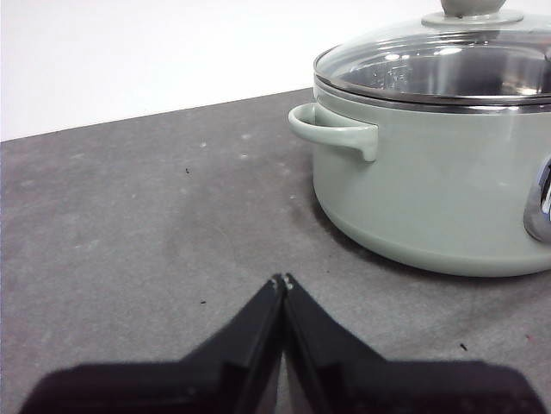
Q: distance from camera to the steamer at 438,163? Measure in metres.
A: Along the camera's viewing axis, the steamer at 438,163 is 0.236 metres out.
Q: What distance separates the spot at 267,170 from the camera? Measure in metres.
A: The z-distance from the camera to the spot at 267,170 is 0.491 metres.
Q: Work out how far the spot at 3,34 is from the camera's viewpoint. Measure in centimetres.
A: The spot at 3,34 appears at a camera distance of 61.6 centimetres.
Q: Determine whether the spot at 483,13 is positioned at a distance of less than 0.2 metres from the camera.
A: no
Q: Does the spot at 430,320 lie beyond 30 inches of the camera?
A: no
